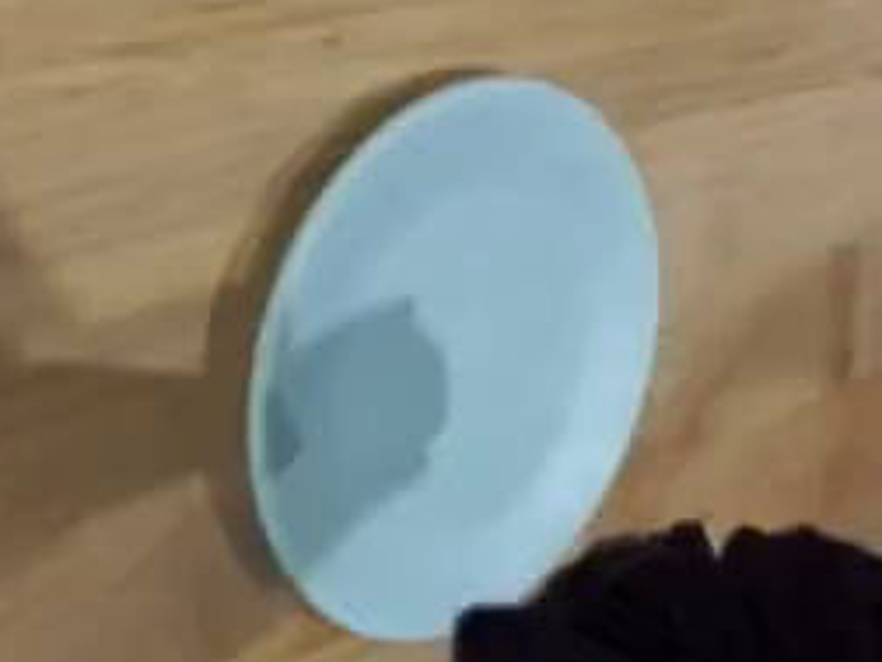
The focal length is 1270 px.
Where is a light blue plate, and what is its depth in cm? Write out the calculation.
Location: (460, 320)
Edges: (362, 631), (544, 86)
Apparent size = √((544 - 362)² + (631 - 86)²) = 575 px
Physical size ≈ 11.3 cm
Distance from the camera = focal length · physical size / apparent size = 1270 · 11.3 / 575 = 25.0 cm
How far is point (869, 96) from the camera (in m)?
0.348
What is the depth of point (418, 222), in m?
0.238
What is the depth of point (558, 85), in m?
0.261
